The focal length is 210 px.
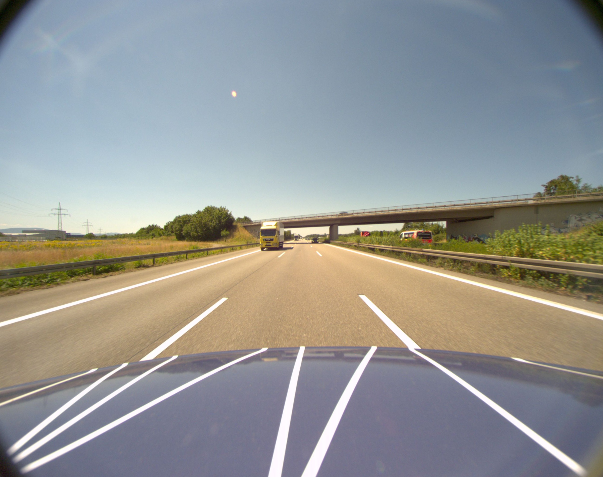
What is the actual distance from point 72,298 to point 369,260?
14.0m

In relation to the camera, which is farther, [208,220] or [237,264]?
[208,220]

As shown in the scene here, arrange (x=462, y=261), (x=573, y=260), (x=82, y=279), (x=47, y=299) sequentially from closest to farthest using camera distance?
(x=573, y=260) < (x=47, y=299) < (x=462, y=261) < (x=82, y=279)

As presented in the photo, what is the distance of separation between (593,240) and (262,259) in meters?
16.1

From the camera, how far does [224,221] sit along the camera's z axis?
2653 inches

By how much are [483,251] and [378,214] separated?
111 ft

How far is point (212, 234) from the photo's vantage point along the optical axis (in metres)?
64.5

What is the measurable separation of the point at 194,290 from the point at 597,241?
36.4 feet

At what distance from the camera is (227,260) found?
16.8 metres

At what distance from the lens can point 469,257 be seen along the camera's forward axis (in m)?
8.97

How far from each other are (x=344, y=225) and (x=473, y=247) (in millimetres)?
46149

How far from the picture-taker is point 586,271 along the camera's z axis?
5.12m

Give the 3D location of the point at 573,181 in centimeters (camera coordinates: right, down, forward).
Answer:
(4434, -972, 3466)

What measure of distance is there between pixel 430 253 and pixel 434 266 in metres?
0.67

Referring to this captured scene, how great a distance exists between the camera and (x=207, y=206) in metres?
73.8

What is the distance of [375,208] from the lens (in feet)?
140

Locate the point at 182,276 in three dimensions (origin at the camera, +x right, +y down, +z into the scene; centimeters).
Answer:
(-571, 168, 1010)

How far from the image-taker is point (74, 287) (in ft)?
26.9

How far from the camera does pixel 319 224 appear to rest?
55047 millimetres

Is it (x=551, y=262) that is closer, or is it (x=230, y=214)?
(x=551, y=262)

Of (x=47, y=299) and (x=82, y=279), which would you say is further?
(x=82, y=279)

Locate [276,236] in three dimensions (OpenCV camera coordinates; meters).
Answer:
(-3.43, -0.54, 27.47)

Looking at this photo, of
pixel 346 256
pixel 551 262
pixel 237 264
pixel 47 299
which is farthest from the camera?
pixel 346 256
